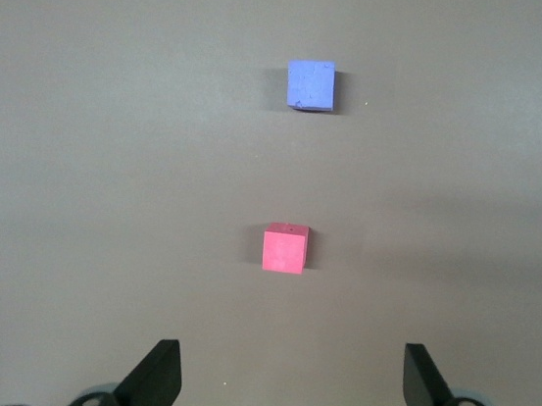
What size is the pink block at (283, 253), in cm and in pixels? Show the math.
True size ≈ 7.2 cm
Edge pixels: (281, 271), (287, 224)
Apparent size = sqrt((287 - 281)^2 + (271 - 224)^2) = 47 px
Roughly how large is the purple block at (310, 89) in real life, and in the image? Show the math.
True size ≈ 6.3 cm
Edge pixels: (310, 110), (312, 60)
Apparent size = sqrt((312 - 310)^2 + (110 - 60)^2) = 50 px
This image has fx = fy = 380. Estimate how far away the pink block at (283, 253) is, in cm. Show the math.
Distance = focal length * true size / apparent size = 380 * 7.2 / 47 = 58.2 cm
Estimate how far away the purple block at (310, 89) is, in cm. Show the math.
Distance = focal length * true size / apparent size = 380 * 6.3 / 50 = 47.9 cm
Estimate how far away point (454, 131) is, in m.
0.56
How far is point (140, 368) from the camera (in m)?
0.13
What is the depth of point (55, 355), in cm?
67.7
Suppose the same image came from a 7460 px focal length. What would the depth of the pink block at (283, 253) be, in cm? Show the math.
Distance = focal length * true size / apparent size = 7460 * 7.2 / 47 = 1142.8 cm
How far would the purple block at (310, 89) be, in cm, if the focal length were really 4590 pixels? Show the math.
Distance = focal length * true size / apparent size = 4590 * 6.3 / 50 = 578.3 cm
